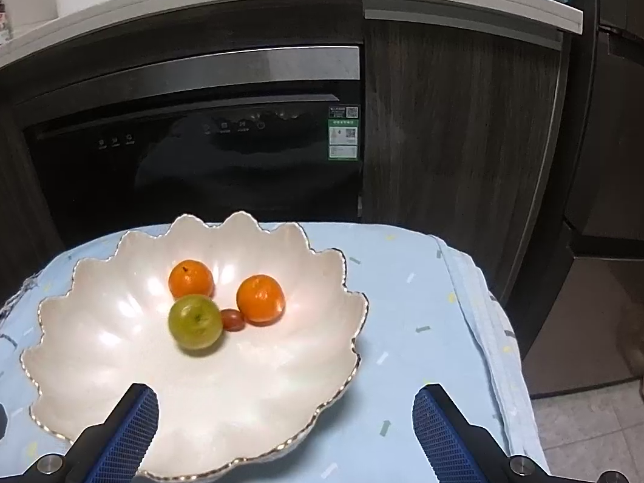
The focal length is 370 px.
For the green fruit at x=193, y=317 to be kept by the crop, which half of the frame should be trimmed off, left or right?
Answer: right
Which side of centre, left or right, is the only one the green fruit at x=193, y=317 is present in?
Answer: left
